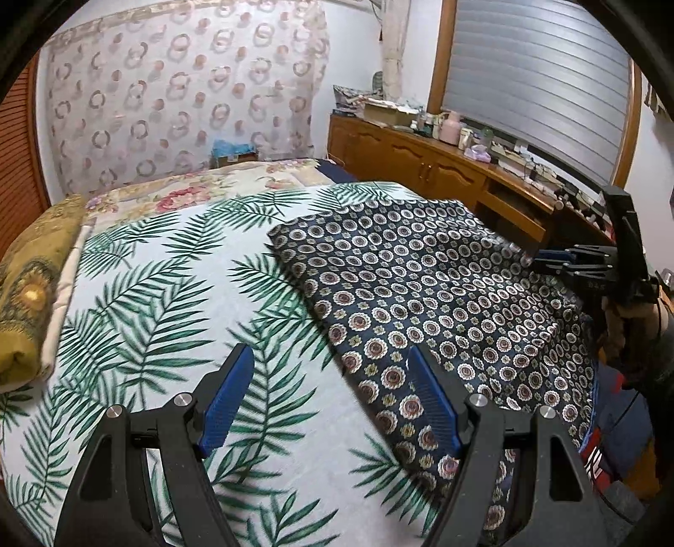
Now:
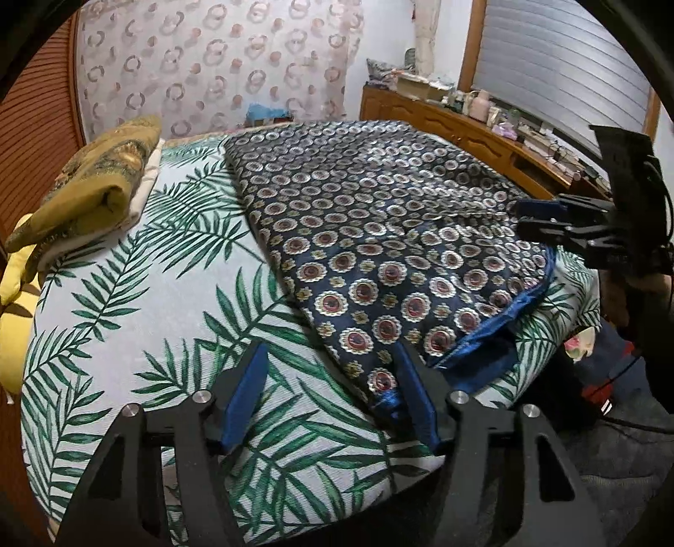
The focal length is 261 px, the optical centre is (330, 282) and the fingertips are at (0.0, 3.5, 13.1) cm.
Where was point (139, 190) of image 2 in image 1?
[50, 328]
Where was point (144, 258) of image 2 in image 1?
[62, 428]
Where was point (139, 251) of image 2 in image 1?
[57, 417]
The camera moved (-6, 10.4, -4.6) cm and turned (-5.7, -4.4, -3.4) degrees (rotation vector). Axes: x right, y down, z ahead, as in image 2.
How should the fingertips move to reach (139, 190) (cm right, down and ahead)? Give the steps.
In image 1: (50, 328)
Lens distortion: too large to triangulate
Depth ≈ 19.6 cm
Right of the camera ≈ -18.9 cm
Down from the camera ≈ -9.1 cm
From the fingertips = (right, down, depth) - fingertips = (-18.9, -9.1, 19.6) - (0.0, 3.5, 13.1) = (-18.9, -12.6, 6.5) cm
Between the fingers? no
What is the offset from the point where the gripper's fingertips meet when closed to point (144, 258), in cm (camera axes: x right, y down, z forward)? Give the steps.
In image 1: (62, 428)
Lens distortion: too large to triangulate
Depth ≈ 15.5 cm
Right of the camera ≈ -13.5 cm
Down from the camera ≈ -1.7 cm
From the fingertips = (right, down, depth) - fingertips = (-13.5, -1.7, 15.5) - (0.0, 3.5, 13.1) = (-13.5, -5.2, 2.4) cm
Between the fingers? no
